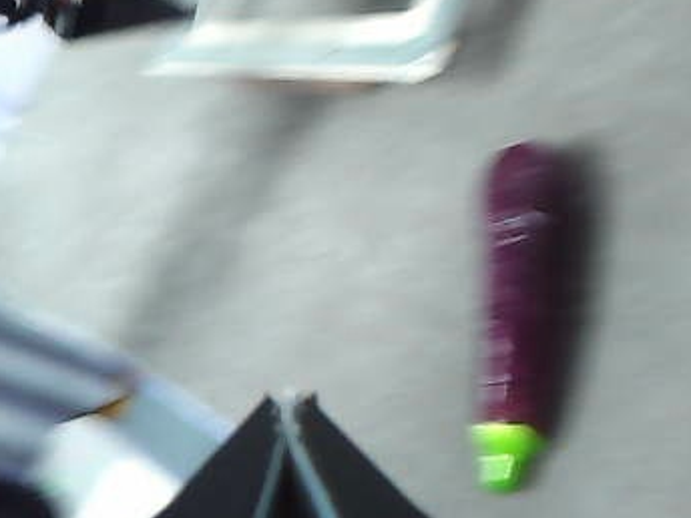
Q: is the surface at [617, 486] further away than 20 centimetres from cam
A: yes
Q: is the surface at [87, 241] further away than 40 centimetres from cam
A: yes
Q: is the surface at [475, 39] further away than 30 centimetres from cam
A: yes
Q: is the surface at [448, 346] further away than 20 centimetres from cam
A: yes
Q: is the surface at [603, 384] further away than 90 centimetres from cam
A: no
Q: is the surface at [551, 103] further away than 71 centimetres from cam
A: no
